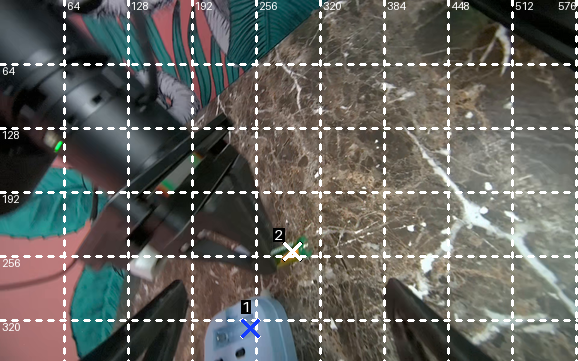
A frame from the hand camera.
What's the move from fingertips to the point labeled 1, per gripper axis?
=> Left: 1.3 inches; down: 5.0 inches; forward: 2.0 inches.
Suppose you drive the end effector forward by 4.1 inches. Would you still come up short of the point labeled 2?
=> No.
